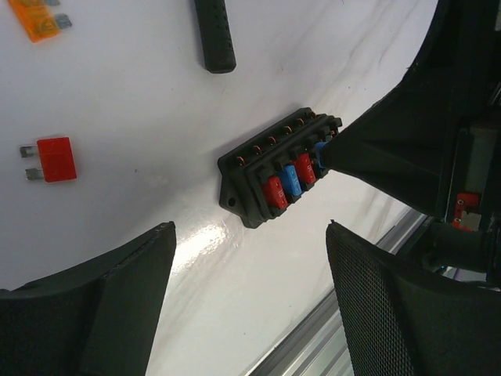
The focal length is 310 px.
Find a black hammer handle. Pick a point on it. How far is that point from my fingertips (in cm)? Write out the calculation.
Where the fingertips would meet: pixel (237, 226), depth ≈ 15.0 cm
Black hammer handle: pixel (215, 34), depth ≈ 17.2 cm
Forward = object depth - fingertip depth = 17.2 - 15.0 = 2.2 cm
Right of the fingertips ≈ -1.3 cm
Down from the fingertips ≈ -10.5 cm
Total distance = √(forward² + right² + down²) = √(2.2² + (-1.3)² + (-10.5)²) = 10.8 cm
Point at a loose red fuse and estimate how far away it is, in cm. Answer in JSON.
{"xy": [55, 158], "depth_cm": 13.3}
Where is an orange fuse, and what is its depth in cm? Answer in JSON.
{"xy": [40, 19], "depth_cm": 12.9}
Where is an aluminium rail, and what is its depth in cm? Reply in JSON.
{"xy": [329, 337], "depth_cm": 28.3}
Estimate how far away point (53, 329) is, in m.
0.061
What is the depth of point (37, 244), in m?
0.133
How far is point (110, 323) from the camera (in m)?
0.085
